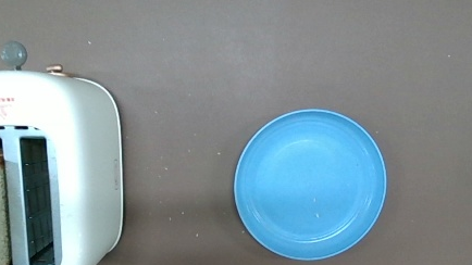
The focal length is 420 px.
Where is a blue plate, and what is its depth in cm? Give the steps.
Position in the image: (310, 184)
Edge pixels: (233, 185), (386, 185)
Span in the image = 386 - 233 = 153 px
Real span ~ 20.1 cm
Distance from the camera = focal length * real span / span in the image = 420 * 20.1 / 153 = 55.2 cm
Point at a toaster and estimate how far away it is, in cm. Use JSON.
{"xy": [90, 184], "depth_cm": 42.2}
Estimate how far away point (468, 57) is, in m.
0.548
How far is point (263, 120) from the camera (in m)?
0.555
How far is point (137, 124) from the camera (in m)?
0.552
